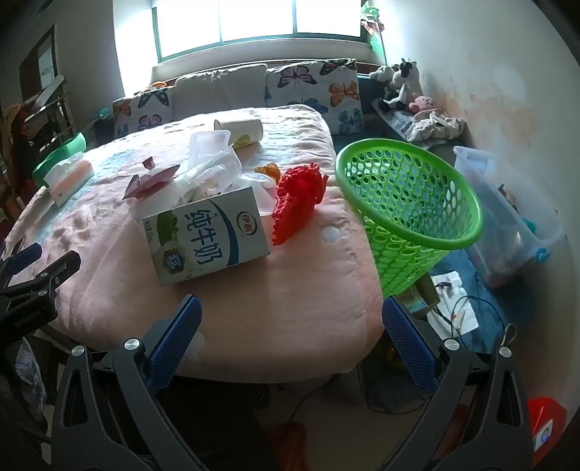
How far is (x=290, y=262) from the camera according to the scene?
0.725 feet

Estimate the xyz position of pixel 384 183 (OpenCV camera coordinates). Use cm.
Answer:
(20.5, -11.0, 45.5)

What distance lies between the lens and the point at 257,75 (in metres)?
1.03

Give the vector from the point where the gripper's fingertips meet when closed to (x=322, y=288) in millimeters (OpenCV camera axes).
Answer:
(26, 14, 70)

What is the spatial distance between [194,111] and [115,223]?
113.1cm

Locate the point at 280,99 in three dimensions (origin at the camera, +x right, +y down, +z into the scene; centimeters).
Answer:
(-6.6, -76.3, 110.2)

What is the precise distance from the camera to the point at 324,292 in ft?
0.64

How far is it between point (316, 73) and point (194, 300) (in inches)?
52.79

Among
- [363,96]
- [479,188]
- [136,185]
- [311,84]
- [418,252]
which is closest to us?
[136,185]

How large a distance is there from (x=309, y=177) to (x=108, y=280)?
0.28m

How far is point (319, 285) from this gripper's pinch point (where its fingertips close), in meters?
0.08

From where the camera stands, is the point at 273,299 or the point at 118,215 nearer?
the point at 273,299

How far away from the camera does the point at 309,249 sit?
232mm

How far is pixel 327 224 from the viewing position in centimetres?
25.4

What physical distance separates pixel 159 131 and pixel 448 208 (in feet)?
2.67

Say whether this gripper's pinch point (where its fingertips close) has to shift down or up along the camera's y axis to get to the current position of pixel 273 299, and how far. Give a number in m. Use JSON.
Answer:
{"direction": "down", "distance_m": 0.022}

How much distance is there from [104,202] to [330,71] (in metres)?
1.27

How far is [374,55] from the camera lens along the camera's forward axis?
1.46 m

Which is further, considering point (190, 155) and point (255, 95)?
point (255, 95)

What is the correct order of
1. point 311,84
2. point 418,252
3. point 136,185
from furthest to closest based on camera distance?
point 311,84 → point 418,252 → point 136,185

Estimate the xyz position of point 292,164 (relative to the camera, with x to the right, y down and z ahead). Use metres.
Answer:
(0.001, -0.114, 0.357)

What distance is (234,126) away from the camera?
0.36 metres

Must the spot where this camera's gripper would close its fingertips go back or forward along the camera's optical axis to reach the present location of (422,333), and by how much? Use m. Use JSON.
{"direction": "back", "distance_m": 0.057}

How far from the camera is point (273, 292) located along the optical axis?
19.8cm

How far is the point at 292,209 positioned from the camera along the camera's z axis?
9.20 inches

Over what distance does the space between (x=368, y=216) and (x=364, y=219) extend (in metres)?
0.01
